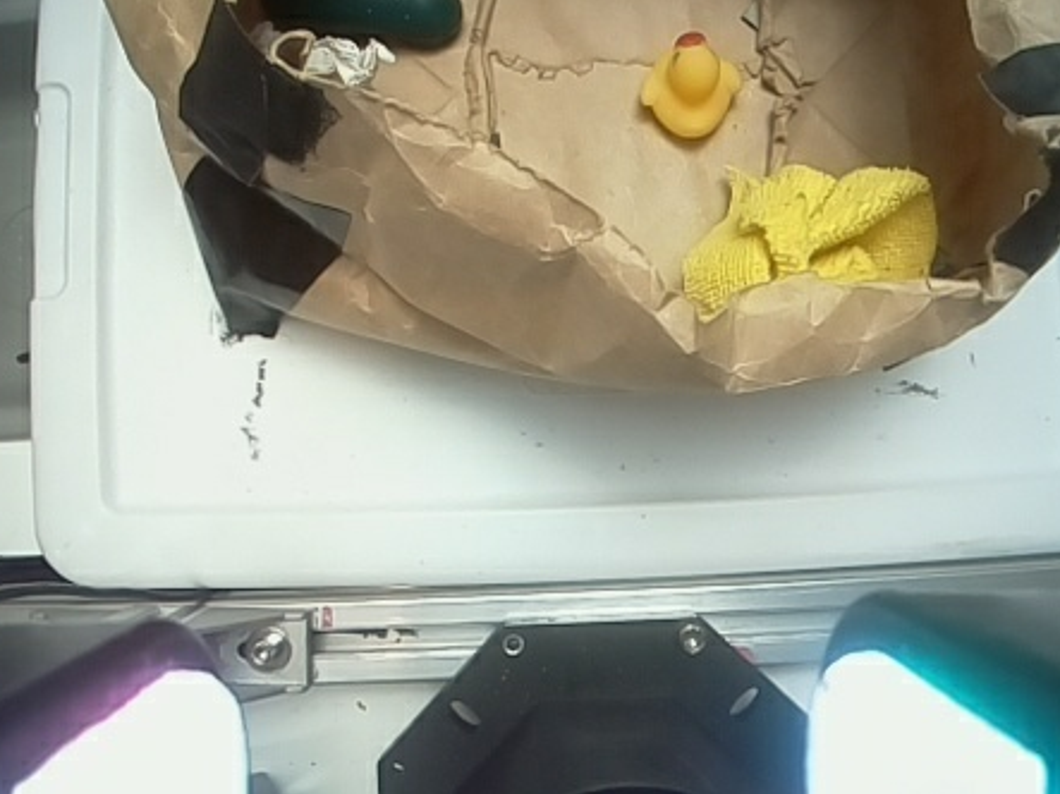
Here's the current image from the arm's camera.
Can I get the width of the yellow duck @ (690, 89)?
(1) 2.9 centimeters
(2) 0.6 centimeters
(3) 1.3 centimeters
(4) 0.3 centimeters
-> 1
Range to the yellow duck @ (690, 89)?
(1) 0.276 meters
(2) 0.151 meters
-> 1
